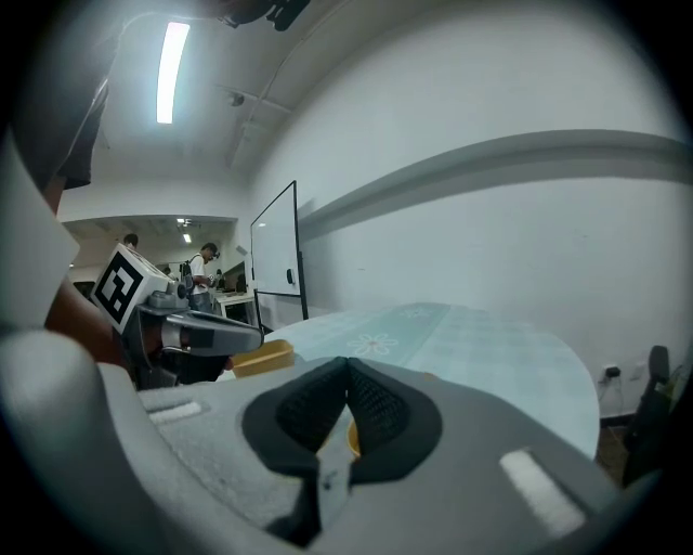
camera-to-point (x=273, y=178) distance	186.4 centimeters
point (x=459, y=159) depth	61.6 centimeters
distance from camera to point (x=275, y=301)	233.4 centimeters
